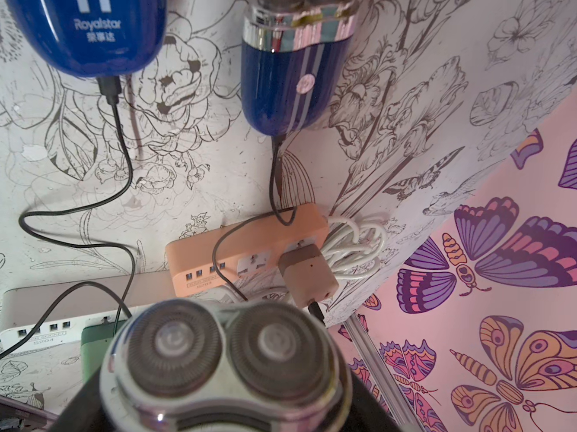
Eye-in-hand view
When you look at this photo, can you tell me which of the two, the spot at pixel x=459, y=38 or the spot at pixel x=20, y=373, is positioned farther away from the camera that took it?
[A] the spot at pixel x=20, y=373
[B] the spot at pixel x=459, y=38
[A]
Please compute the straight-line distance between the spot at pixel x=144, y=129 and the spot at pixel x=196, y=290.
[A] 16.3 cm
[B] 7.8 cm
[A]
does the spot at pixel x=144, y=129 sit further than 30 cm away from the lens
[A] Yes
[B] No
[B]
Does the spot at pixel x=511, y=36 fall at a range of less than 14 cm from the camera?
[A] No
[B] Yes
[A]
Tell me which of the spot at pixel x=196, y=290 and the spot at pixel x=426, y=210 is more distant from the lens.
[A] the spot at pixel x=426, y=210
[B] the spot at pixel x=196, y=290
[A]
